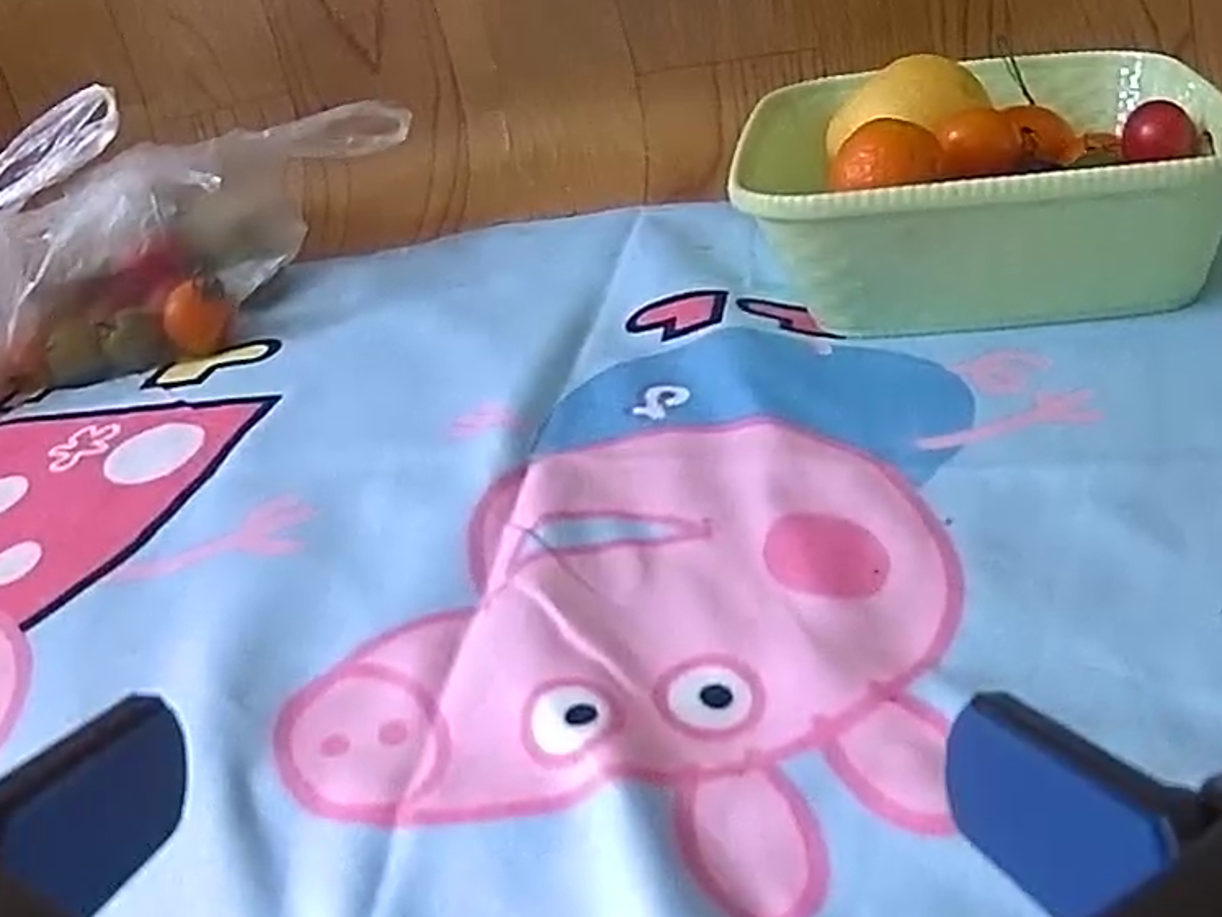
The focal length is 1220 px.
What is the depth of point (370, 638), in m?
0.302
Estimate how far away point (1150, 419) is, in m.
0.308
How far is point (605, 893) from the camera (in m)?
0.215
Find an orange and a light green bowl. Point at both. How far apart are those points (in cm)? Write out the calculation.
Orange: pixel (883, 152), depth: about 37.3 cm
Light green bowl: pixel (1110, 241), depth: about 34.2 cm
Gap across the image: about 7.1 cm
Depth gap = 37.3 - 34.2 = 3.1 cm
Total distance = sqrt(gap across the image^2 + depth gap^2) = sqrt(7.1^2 + 3.1^2) = 7.7 cm
